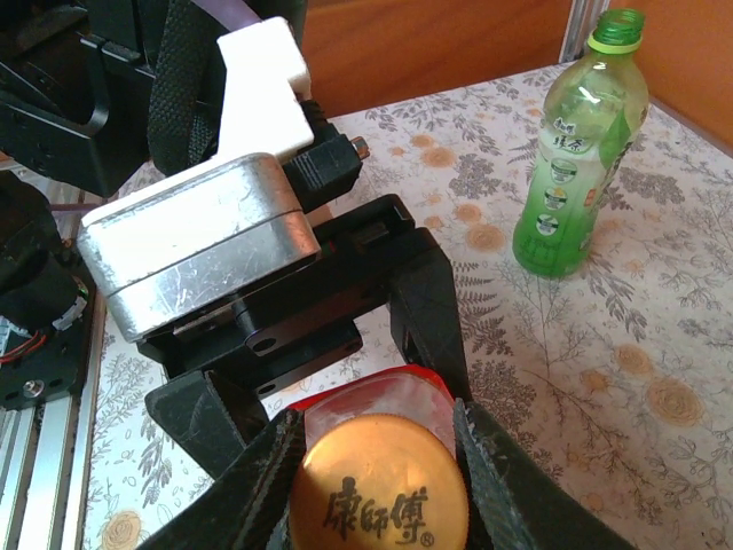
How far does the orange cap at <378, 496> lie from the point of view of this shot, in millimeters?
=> 74 mm
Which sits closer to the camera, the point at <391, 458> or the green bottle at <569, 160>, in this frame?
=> the point at <391, 458>
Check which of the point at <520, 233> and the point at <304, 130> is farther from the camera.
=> the point at <520, 233>
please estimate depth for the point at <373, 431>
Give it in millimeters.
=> 78 mm
